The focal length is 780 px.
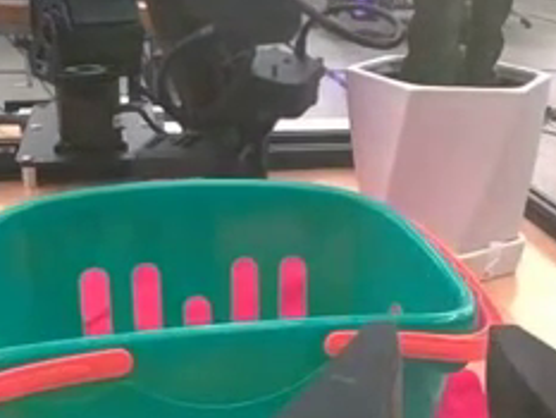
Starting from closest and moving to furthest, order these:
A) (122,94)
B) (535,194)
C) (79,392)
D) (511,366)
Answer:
1. (511,366)
2. (79,392)
3. (535,194)
4. (122,94)

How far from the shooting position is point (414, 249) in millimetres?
373

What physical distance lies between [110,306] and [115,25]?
0.34 meters

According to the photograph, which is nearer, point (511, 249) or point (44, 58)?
point (511, 249)

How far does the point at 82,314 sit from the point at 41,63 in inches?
13.88

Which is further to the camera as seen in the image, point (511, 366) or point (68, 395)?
point (68, 395)

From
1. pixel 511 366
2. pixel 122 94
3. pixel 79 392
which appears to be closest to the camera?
pixel 511 366

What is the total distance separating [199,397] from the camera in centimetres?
28.4

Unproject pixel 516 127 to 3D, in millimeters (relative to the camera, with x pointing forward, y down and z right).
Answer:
(504, -55, 161)

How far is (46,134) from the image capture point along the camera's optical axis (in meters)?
0.74

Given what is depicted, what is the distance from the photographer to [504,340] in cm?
9.7

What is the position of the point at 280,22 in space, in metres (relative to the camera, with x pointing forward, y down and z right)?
(0.531, -0.127, 0.004)

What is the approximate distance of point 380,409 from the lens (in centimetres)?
7.6

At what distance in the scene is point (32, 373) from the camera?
0.861ft

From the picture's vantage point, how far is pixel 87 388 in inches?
10.82

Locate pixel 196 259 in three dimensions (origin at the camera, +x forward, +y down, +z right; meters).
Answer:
(0.427, 0.028, -0.043)

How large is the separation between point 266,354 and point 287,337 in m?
0.01

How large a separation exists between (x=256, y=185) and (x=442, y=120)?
5.63 inches

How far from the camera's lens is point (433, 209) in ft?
1.71

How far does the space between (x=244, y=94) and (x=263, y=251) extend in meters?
0.18

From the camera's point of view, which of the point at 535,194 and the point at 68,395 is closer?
the point at 68,395

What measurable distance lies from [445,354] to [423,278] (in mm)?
72

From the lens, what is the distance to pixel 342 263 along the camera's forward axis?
42.4cm
